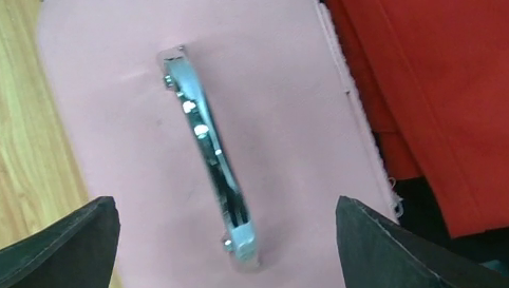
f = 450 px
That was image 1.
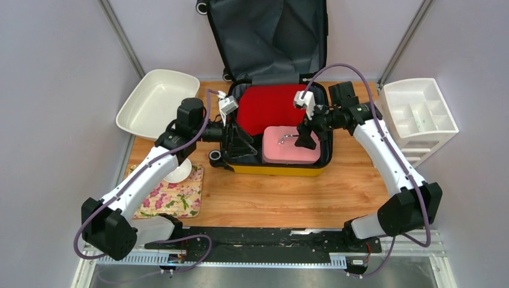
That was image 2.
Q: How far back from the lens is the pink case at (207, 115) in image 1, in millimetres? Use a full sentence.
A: Looking through the camera, the pink case at (207, 115) in image 1 is about 162 mm away.
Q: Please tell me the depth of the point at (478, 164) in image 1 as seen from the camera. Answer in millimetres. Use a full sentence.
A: The point at (478, 164) in image 1 appears at a camera distance of 234 mm.
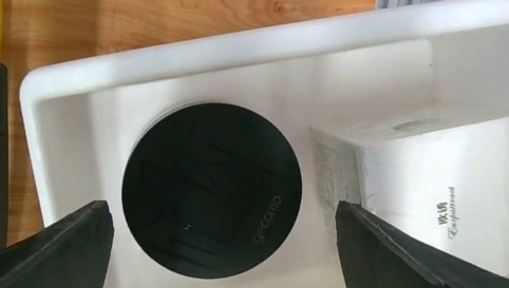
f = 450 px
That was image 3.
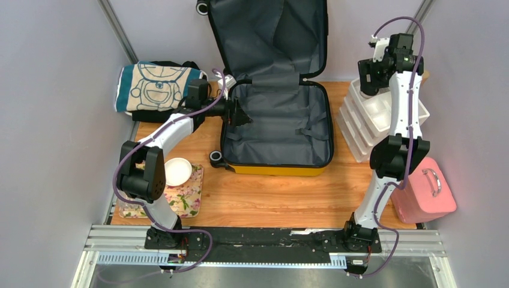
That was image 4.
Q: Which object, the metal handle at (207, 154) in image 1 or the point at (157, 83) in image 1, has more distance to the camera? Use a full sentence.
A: Between the metal handle at (207, 154) in image 1 and the point at (157, 83) in image 1, the greater distance from the camera belongs to the point at (157, 83) in image 1.
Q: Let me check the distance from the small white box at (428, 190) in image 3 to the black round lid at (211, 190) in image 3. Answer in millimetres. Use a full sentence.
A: The direct distance between the small white box at (428, 190) in image 3 and the black round lid at (211, 190) in image 3 works out to 72 mm.
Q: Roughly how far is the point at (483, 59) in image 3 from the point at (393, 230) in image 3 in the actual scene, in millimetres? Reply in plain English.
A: Straight-line distance, the point at (483, 59) in image 3 to the point at (393, 230) in image 3: 80 mm.
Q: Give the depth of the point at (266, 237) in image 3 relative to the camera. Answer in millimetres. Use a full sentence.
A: Relative to the camera, the point at (266, 237) in image 3 sits at a depth of 162 mm.
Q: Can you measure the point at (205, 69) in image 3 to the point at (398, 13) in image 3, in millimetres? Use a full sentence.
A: Measured in 3D, the distance from the point at (205, 69) in image 3 to the point at (398, 13) in image 3 is 55 mm.
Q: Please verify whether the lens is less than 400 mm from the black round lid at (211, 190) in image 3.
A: yes
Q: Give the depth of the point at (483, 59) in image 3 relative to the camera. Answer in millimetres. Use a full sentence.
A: Looking through the camera, the point at (483, 59) in image 3 is about 159 mm away.
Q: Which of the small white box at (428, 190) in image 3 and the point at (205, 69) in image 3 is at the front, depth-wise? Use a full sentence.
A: In the comparison between the small white box at (428, 190) in image 3 and the point at (205, 69) in image 3, the closer to the camera is the point at (205, 69) in image 3.
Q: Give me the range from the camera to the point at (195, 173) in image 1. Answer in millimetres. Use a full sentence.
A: The point at (195, 173) in image 1 is at a depth of 188 mm.
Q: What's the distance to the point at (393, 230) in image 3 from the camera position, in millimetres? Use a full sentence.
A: In camera coordinates, the point at (393, 230) in image 3 has a depth of 113 mm.
